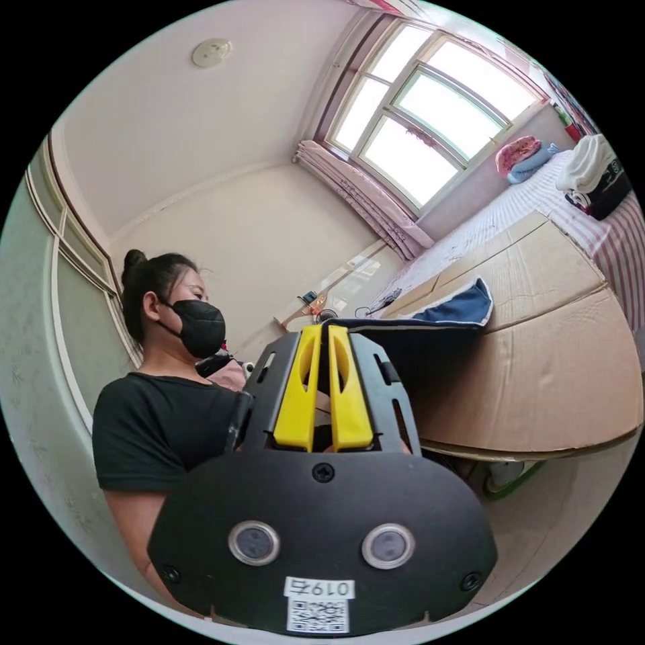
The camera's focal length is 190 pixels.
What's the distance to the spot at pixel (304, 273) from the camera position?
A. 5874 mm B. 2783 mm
B
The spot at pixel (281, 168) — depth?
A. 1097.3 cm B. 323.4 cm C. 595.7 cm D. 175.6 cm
B
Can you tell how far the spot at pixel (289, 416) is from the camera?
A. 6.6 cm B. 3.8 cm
A
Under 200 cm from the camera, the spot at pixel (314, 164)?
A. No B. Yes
A
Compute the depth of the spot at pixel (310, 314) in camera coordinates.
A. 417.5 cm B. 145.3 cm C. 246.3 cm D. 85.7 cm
C
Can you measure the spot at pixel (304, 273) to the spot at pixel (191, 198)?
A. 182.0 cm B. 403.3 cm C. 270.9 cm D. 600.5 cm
C
